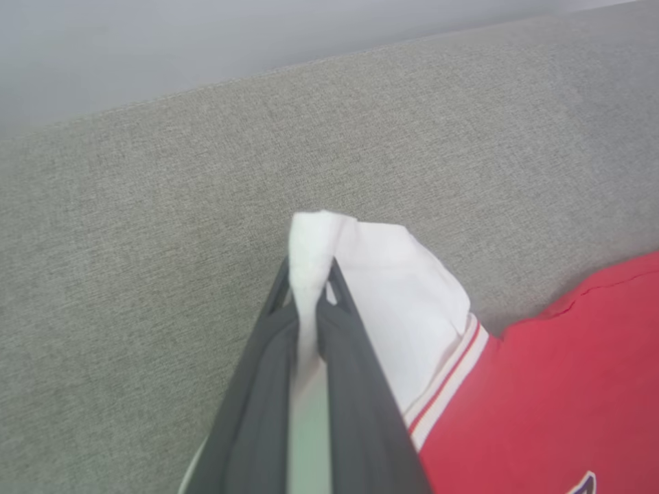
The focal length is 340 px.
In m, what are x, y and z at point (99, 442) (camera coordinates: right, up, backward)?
(-0.105, -0.089, -0.151)

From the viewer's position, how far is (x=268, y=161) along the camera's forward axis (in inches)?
8.07

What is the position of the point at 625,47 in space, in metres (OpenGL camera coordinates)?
(0.295, 0.199, -0.316)

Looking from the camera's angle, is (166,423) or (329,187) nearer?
(166,423)

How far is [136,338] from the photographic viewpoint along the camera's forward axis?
0.541 ft

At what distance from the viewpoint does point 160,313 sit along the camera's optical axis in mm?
170

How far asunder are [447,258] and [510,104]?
0.478 ft

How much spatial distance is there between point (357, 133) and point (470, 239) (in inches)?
3.92

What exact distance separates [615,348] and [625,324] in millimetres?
19

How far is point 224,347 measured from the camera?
0.558 feet

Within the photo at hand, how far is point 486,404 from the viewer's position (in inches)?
7.31

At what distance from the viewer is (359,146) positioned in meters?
0.219

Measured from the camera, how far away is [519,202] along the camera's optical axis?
0.227 metres

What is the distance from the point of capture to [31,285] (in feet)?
0.537

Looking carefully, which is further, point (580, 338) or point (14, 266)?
point (580, 338)

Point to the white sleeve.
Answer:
(397, 287)

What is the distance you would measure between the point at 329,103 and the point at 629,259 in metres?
0.238

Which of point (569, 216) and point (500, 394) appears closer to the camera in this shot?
point (500, 394)
